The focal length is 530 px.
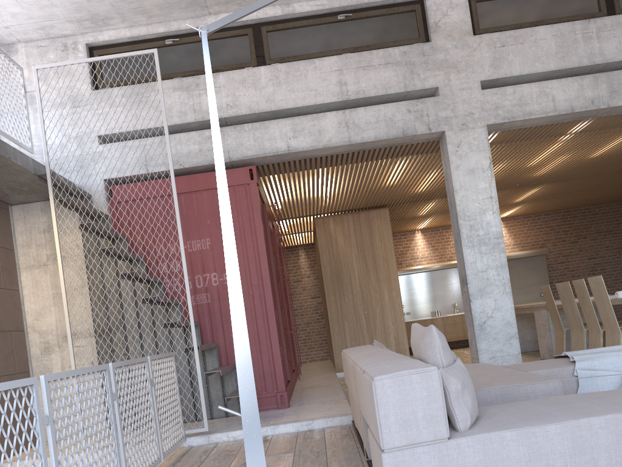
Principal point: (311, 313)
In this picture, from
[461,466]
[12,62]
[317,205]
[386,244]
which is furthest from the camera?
[386,244]

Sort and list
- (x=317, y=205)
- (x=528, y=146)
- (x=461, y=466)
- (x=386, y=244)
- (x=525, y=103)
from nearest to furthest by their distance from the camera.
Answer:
(x=461, y=466)
(x=525, y=103)
(x=528, y=146)
(x=317, y=205)
(x=386, y=244)

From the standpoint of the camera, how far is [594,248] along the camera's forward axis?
14489 millimetres

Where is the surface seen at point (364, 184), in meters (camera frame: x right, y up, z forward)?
(0.87, 2.12, 8.75)

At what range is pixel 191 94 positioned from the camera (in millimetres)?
6690

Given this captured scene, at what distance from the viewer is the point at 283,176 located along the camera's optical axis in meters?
7.65

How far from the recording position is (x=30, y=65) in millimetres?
6717

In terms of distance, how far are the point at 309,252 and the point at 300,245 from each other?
359 mm

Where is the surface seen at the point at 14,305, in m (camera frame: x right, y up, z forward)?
(-3.56, 0.10, 6.39)

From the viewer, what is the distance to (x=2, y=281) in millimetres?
6222

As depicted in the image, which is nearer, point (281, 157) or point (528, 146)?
point (281, 157)

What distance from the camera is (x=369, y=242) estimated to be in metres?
10.5

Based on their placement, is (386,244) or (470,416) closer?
(470,416)

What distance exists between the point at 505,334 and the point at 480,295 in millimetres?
565

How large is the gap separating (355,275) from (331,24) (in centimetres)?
478

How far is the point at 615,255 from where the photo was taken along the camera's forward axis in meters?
14.5

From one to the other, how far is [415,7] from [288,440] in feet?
18.3

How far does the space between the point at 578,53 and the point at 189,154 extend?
5.02 meters

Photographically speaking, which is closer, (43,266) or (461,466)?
(461,466)

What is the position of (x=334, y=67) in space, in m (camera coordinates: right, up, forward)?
(0.29, 3.09, 6.68)

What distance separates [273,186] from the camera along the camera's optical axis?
819 cm

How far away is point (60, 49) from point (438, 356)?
6510mm

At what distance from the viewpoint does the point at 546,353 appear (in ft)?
28.1
